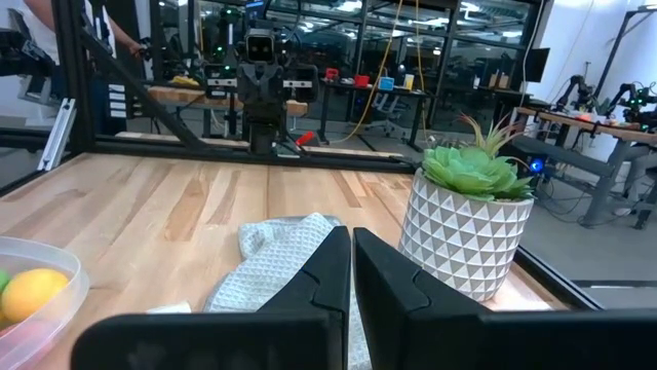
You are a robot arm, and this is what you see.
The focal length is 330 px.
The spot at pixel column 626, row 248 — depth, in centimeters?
255.0 cm

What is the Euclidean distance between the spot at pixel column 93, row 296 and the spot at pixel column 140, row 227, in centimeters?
14.0 cm

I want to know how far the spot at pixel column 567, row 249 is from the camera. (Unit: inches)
95.2 in

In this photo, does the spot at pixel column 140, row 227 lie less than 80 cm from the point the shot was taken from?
yes

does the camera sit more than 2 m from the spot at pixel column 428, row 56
yes

